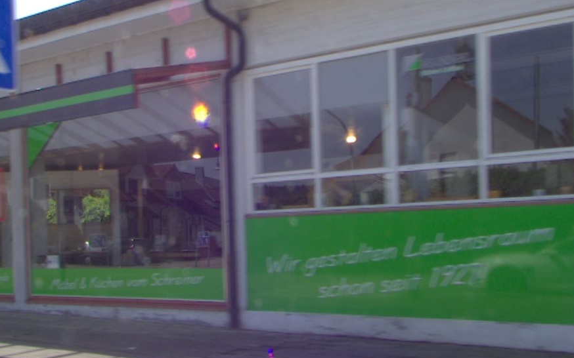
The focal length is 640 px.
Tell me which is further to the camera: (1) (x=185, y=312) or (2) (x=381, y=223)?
(1) (x=185, y=312)

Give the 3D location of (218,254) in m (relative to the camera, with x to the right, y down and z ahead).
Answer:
(-1.08, 1.14, 10.06)

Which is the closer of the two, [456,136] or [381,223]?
[381,223]

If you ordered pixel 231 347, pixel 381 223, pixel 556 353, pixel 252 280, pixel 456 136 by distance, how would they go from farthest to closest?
pixel 456 136 > pixel 252 280 > pixel 381 223 > pixel 231 347 > pixel 556 353

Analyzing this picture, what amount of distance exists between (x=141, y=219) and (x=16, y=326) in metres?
6.47

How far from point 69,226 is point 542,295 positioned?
30.9 ft

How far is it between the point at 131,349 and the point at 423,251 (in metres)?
3.59

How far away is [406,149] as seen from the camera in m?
8.05

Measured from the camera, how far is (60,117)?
25.3 ft

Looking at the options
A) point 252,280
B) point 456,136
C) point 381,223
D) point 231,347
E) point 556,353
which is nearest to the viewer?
point 556,353

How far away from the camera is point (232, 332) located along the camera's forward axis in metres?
8.49

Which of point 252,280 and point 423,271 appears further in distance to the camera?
point 252,280

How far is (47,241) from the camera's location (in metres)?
11.2

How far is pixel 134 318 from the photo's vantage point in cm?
955

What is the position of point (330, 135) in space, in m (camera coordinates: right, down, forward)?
(0.67, -0.66, 10.48)

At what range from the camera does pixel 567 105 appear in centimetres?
1433

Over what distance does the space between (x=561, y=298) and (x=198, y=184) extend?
1151 cm

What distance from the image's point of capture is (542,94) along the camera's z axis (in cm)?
1225

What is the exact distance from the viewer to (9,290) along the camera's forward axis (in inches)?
437

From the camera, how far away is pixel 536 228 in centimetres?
709

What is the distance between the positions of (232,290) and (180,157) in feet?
14.7

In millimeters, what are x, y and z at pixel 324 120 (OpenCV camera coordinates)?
(512, -775, 9221)

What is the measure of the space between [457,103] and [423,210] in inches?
144
